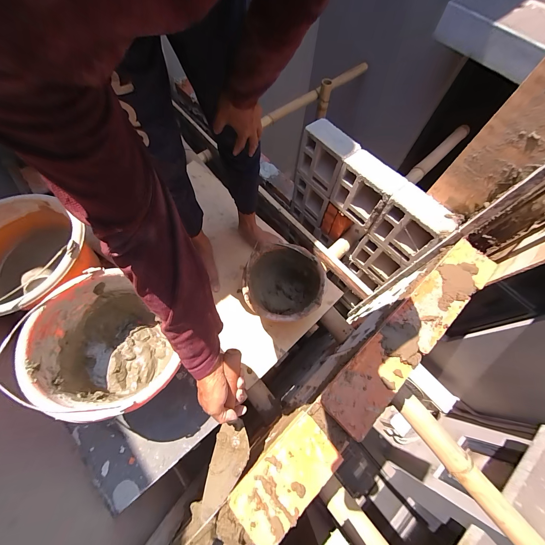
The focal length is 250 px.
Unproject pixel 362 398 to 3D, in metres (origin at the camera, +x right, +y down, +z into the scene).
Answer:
(0.176, 0.246, 0.484)

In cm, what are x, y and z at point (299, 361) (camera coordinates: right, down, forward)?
(18.4, 59.3, 166.5)

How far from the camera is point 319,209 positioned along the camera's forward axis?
1108 millimetres

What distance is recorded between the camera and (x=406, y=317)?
1.813ft

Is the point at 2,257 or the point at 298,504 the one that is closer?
the point at 298,504

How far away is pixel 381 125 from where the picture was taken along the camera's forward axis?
5.725 ft

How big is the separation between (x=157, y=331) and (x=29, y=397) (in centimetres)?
23.7

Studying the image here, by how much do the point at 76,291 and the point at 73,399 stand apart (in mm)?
178

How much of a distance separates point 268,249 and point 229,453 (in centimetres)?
54.3

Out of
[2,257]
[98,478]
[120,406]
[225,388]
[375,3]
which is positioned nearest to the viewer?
[120,406]

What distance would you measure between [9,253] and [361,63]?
6.863ft

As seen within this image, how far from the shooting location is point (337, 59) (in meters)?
1.713

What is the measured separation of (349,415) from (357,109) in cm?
199.2

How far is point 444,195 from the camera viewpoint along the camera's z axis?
73.9 centimetres

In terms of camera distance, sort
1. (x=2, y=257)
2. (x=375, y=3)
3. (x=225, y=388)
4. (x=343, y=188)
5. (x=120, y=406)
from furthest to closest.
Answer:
(x=375, y=3), (x=343, y=188), (x=2, y=257), (x=225, y=388), (x=120, y=406)

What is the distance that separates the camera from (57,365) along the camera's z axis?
419 mm

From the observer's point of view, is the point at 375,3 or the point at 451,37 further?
the point at 375,3

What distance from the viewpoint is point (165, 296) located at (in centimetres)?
33.0

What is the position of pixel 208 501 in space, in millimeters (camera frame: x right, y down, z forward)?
(-117, 418, 454)

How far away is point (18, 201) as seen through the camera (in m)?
0.516

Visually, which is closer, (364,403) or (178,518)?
(364,403)

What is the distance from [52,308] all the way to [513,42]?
1655mm

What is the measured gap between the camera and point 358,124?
181.3 centimetres
